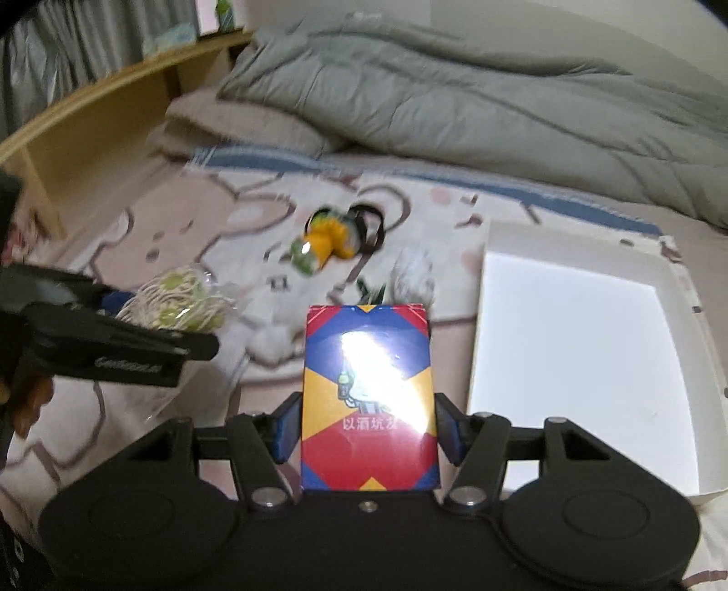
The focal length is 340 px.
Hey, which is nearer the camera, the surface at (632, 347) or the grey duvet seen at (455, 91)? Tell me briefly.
The surface at (632, 347) is nearer.
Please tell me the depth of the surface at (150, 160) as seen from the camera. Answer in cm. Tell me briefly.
Roughly 74.1 cm.
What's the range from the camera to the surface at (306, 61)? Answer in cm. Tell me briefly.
59.5 cm or so.
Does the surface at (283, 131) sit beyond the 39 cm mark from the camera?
Yes.
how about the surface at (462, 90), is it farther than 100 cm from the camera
No.
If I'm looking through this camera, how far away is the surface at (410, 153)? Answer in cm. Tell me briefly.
The surface at (410, 153) sits about 65.5 cm away.
